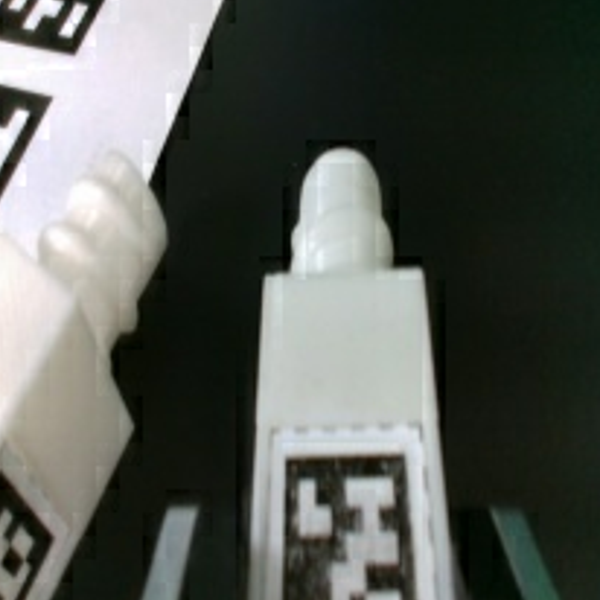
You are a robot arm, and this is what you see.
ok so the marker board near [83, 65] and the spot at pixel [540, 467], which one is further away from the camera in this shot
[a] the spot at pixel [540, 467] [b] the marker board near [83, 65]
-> [b] the marker board near [83, 65]
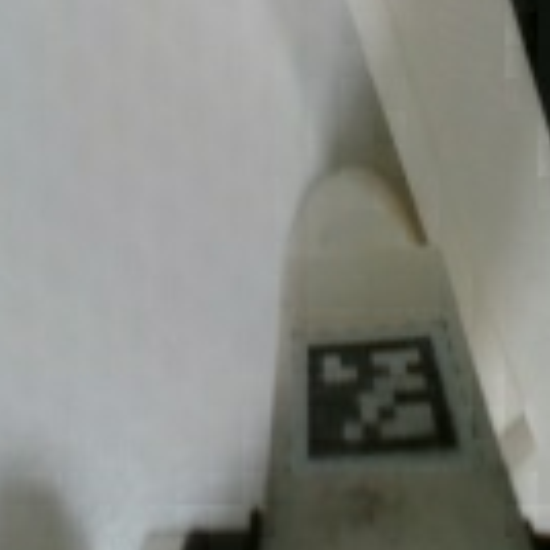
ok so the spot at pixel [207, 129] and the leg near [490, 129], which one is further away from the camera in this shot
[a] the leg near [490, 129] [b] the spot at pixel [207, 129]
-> [b] the spot at pixel [207, 129]
